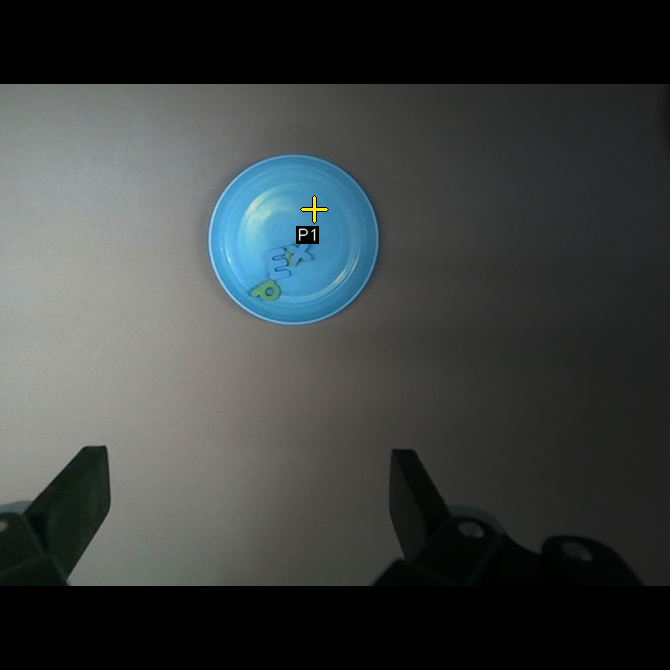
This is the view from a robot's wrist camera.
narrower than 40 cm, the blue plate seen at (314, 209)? yes
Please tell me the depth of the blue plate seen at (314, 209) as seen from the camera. 57.6 cm
